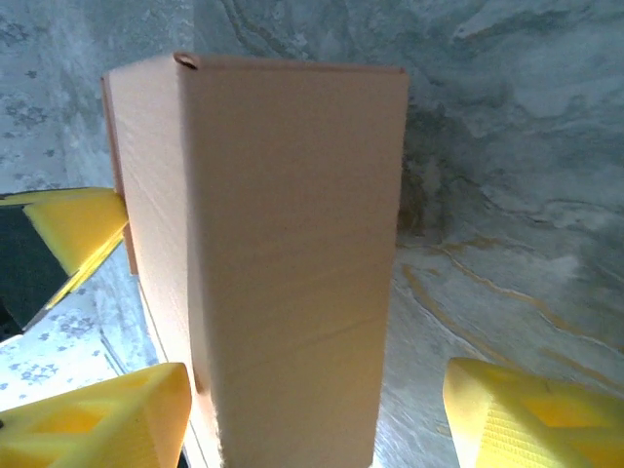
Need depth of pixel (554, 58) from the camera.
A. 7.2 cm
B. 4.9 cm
A
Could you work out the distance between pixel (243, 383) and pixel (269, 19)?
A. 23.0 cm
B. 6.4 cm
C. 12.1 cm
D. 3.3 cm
C
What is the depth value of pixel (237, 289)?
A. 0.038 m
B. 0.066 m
B
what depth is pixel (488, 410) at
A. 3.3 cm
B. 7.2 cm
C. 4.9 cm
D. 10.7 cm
B
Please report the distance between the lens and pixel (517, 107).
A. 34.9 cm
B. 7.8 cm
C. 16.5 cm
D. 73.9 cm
B
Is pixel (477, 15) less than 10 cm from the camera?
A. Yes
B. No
A
